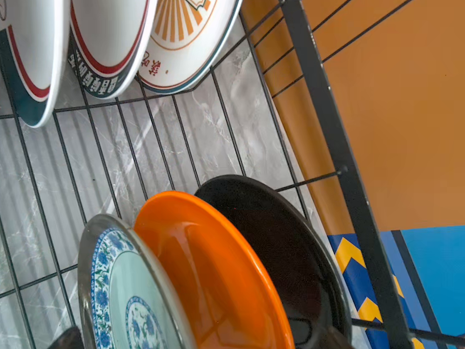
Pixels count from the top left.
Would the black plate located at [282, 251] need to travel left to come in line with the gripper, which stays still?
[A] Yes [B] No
A
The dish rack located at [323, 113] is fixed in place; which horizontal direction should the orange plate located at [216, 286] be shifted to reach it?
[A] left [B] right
B
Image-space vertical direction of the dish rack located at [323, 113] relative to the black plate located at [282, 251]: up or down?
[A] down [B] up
B
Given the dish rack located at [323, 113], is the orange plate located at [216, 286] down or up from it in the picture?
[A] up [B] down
B
